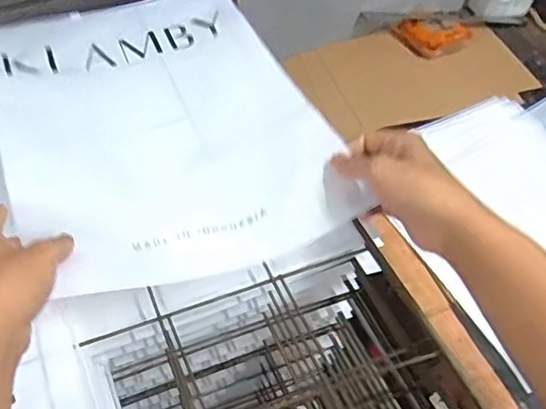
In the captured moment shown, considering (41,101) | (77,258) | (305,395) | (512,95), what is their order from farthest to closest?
1. (512,95)
2. (305,395)
3. (41,101)
4. (77,258)

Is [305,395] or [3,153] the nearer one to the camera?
[3,153]

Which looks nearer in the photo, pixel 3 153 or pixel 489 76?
pixel 3 153

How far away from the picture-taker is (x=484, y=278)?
0.428m

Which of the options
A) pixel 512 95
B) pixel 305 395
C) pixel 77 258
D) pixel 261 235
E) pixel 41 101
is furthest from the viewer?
pixel 512 95

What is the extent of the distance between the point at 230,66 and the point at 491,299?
0.354 metres

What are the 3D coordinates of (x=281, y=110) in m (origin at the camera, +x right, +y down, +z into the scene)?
(0.006, -0.090, 0.564)

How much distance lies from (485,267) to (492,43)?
76.1cm

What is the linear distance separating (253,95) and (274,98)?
0.079 feet

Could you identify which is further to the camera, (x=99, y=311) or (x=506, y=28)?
(x=506, y=28)

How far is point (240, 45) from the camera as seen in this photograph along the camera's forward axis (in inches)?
25.20

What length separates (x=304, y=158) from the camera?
517mm

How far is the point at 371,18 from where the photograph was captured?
3.571ft

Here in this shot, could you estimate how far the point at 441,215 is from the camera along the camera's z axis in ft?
1.436

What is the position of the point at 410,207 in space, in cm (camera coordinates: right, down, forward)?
(10.0, 0.3, 44.8)

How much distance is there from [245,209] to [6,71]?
30.5 centimetres

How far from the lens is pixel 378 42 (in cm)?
107.8

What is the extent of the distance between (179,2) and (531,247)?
47.8cm

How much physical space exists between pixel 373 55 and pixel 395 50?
4.0cm

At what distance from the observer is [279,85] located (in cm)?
59.1

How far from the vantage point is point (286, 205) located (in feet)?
1.666

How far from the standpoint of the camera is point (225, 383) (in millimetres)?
670

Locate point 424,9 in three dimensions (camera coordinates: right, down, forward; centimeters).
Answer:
(25.9, -34.2, 108.3)
